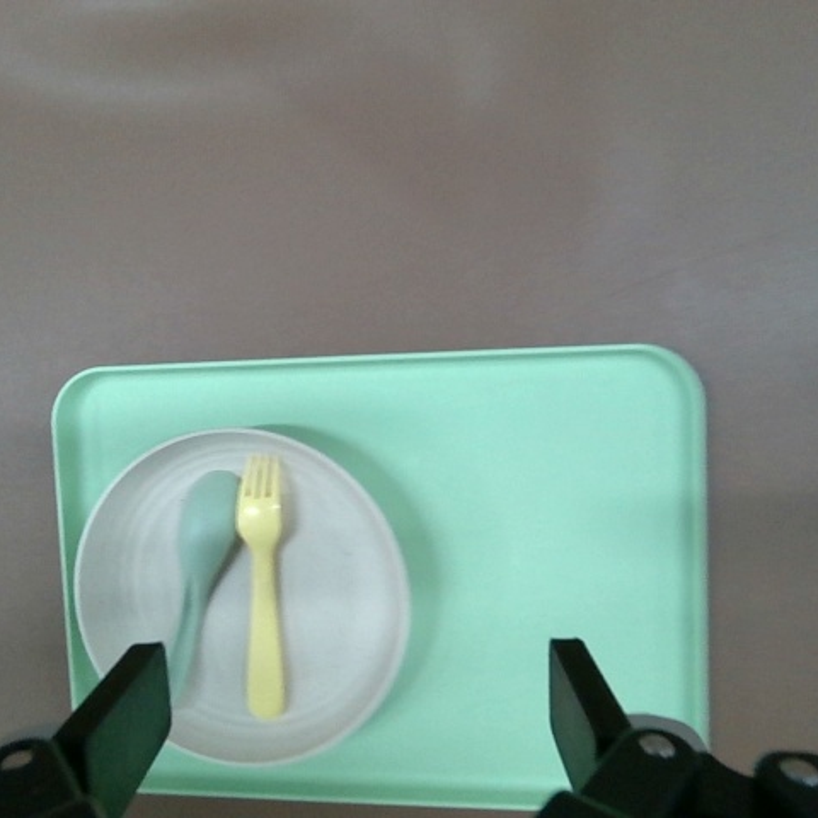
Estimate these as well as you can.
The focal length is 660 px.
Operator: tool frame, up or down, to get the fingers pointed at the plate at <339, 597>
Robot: Down
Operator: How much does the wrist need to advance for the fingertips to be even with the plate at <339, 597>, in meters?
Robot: 0.215 m
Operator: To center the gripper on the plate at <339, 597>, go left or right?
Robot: Left
